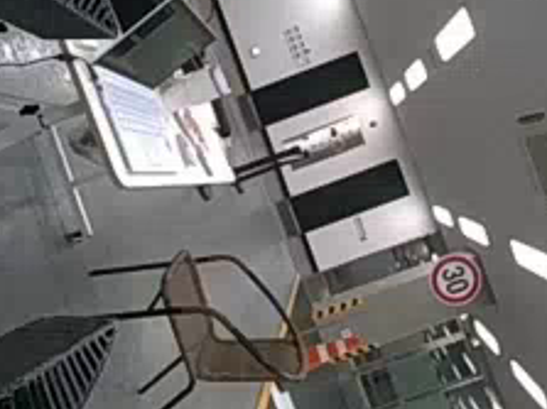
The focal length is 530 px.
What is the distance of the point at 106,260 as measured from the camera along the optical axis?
2.496 meters

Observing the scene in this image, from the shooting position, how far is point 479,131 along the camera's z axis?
563.0 cm

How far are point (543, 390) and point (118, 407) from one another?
6.496 metres

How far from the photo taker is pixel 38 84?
251.8 cm

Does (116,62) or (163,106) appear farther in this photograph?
(163,106)

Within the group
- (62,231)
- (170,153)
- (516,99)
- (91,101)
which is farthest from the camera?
(516,99)

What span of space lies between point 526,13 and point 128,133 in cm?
344.6

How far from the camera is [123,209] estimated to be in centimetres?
289.5

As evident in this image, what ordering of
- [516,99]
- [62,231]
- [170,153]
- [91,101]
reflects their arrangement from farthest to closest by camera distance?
[516,99] > [62,231] > [170,153] > [91,101]

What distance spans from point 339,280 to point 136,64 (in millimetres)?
8939

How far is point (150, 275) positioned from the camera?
2950mm

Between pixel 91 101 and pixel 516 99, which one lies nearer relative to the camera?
pixel 91 101

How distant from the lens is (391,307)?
318.04 inches

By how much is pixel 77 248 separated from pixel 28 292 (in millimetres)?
422

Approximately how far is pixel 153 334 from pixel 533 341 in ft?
18.303

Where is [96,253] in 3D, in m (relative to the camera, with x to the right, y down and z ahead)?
(-0.779, 0.214, 2.434)

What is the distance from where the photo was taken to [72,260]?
7.266 feet

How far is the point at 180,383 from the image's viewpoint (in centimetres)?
277.9

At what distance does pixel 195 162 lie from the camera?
1.647 m

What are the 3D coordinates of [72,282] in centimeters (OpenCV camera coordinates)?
(-78.3, 30.4, 215.8)

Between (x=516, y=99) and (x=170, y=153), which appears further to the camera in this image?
(x=516, y=99)

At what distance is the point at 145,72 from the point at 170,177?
0.882 feet

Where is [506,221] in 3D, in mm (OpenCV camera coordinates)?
(2620, 192, 5839)
